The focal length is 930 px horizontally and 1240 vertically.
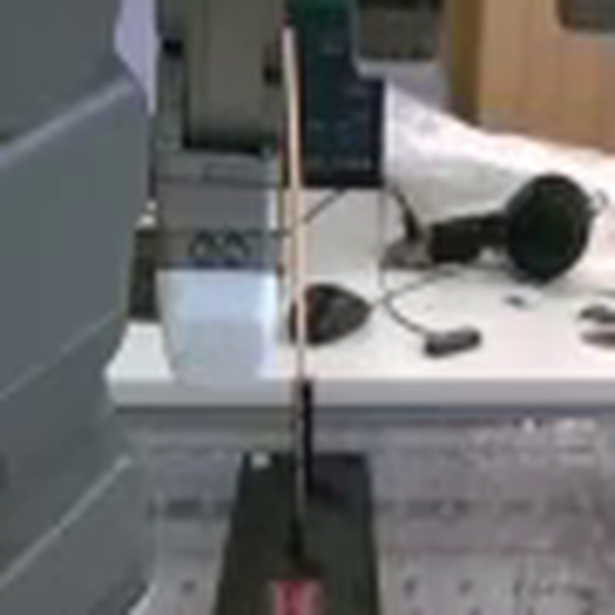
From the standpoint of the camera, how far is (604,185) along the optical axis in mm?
1245

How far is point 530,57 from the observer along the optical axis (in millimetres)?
2636

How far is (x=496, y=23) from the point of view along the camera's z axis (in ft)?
8.603

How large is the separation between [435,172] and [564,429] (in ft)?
2.239

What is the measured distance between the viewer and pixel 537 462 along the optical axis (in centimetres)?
51.8

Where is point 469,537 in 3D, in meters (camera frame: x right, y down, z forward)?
(0.080, 0.084, 0.444)

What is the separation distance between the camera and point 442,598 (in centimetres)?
40.0

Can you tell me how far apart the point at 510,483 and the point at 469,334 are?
446 mm

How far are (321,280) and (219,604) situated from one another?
773 mm

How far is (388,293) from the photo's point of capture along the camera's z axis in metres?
1.092

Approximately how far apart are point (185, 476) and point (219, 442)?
44 mm

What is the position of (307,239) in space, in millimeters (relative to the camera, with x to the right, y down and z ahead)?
(3, -72, 1339)

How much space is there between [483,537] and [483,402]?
41.8 cm

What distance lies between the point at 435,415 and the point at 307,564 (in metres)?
0.475

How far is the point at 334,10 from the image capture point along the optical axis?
1.148 meters

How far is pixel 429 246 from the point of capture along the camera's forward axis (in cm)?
120.0

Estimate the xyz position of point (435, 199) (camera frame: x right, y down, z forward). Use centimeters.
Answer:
(17.4, -10.8, 123.5)

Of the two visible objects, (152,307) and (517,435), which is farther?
(152,307)

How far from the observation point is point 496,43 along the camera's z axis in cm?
263.1
